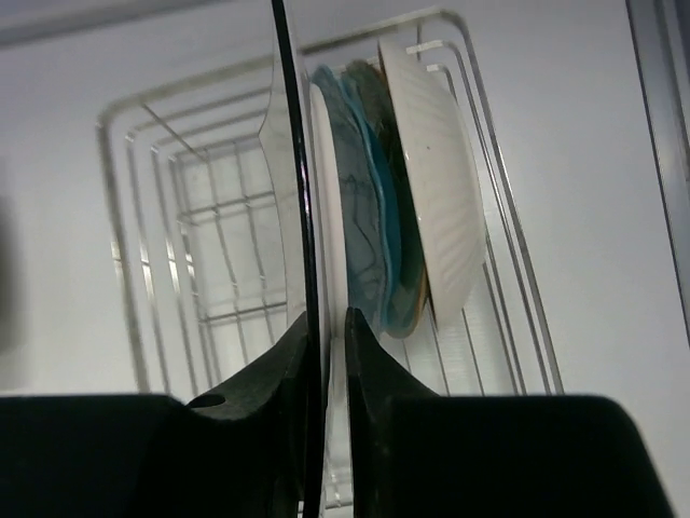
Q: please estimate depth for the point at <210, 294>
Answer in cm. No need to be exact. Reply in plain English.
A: In this image, the depth of the point at <210, 294> is roughly 44 centimetres.
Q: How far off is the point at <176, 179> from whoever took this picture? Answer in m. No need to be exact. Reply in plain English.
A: The distance between the lens and the point at <176, 179> is 0.45 metres.
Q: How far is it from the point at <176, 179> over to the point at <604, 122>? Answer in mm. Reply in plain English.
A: The real-world distance between the point at <176, 179> and the point at <604, 122> is approximately 429 millimetres.
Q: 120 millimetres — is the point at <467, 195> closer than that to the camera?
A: no
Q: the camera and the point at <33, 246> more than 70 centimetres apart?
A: no
